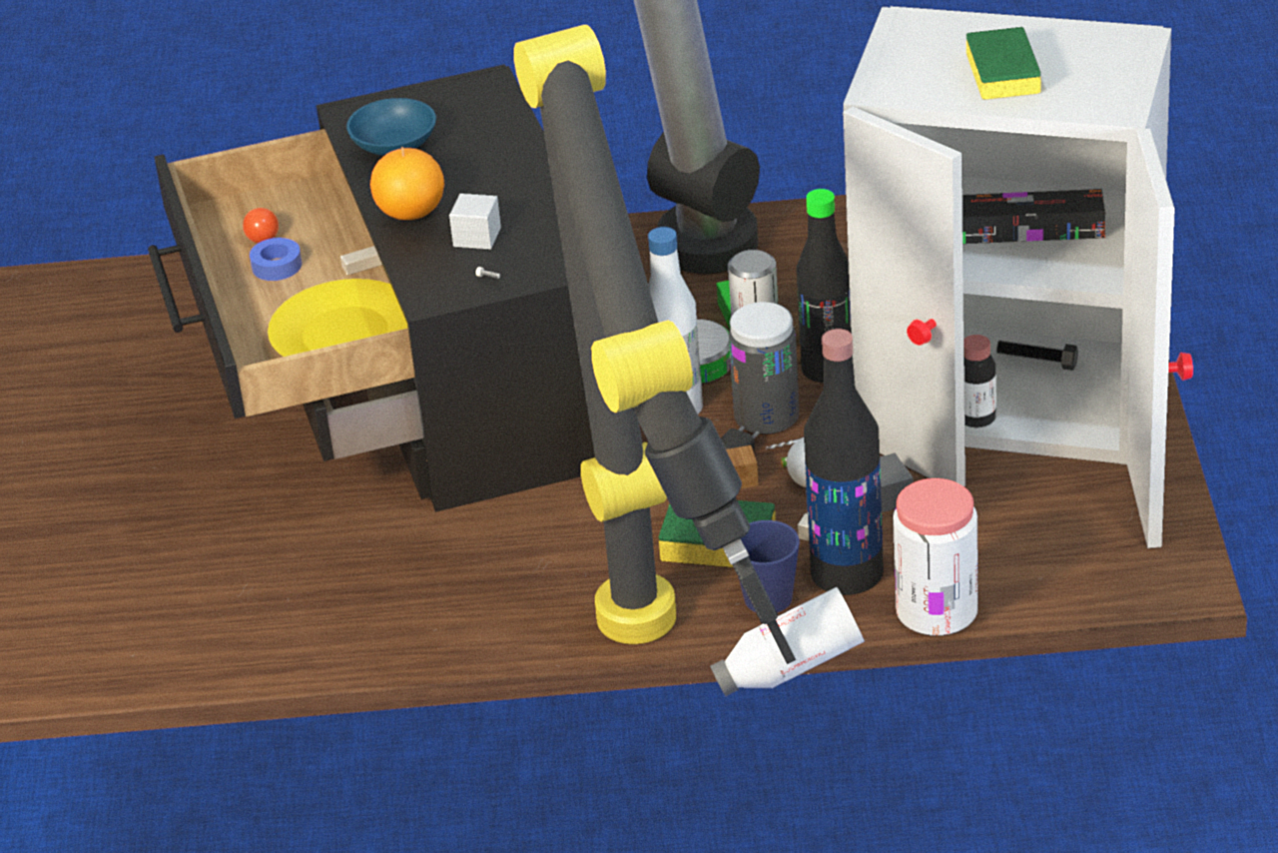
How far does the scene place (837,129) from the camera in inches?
221.21

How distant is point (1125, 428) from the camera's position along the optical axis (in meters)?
3.393

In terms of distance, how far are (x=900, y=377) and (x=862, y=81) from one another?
323 mm

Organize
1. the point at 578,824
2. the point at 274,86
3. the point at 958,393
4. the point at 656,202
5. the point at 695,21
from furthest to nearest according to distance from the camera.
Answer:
1. the point at 274,86
2. the point at 656,202
3. the point at 578,824
4. the point at 695,21
5. the point at 958,393

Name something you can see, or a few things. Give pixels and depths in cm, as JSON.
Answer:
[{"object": "sponge", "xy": [1002, 63], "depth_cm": 322.7}, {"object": "box", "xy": [1033, 216], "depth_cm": 335.7}]

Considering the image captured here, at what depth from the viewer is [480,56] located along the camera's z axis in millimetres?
5903

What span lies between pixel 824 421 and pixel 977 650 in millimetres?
288

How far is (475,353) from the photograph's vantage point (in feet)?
10.939

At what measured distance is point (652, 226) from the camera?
3.847m

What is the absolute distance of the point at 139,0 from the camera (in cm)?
616.1

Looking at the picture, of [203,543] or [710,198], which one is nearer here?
[203,543]

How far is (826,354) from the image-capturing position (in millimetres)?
3132

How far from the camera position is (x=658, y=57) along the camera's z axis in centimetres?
357.9

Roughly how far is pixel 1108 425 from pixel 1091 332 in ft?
0.514

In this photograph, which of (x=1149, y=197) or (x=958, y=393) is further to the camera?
(x=958, y=393)

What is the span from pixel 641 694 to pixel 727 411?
1.028 m

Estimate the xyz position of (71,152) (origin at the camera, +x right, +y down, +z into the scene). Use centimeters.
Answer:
(-102.3, -49.4, 574.0)

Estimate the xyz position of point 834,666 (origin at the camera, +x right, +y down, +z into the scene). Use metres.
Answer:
(0.198, 0.244, 3.232)
